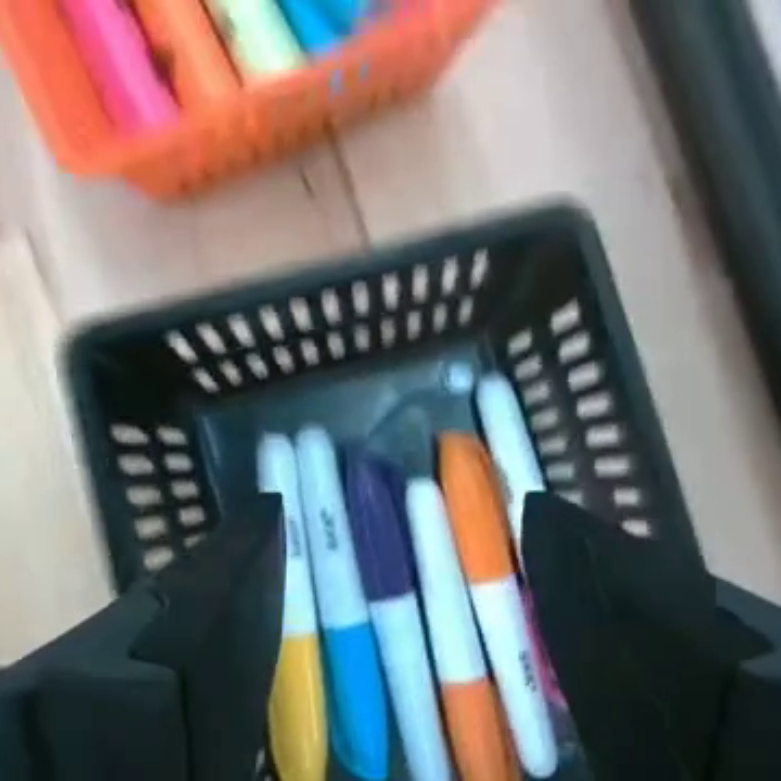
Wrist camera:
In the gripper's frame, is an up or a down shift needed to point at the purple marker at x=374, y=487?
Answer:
down
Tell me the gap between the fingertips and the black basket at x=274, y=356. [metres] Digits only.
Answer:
0.076
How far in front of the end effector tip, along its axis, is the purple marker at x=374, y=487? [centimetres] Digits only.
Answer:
6.6
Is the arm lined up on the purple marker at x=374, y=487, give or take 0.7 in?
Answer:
no
